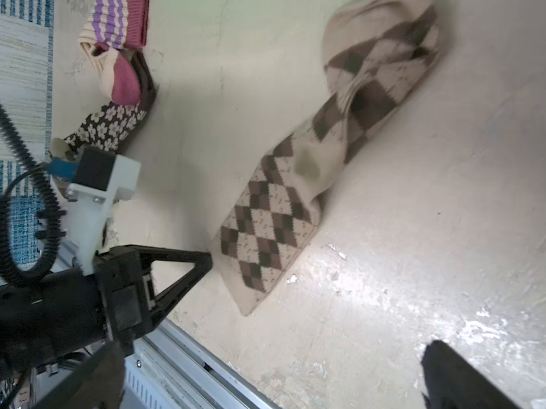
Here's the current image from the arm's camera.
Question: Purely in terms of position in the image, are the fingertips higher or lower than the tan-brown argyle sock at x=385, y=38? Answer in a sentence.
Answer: In the image, the fingertips appear lower than the tan-brown argyle sock at x=385, y=38.

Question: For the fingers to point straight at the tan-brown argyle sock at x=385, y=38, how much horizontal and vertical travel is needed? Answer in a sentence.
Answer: The horizontal and vertical correction to target the tan-brown argyle sock is 2.7 in right and 3.1 in up.

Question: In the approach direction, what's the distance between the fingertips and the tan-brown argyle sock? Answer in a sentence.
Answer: Measured along the approach axis, the fingertips are short of the tan-brown argyle sock by 6.0 in.

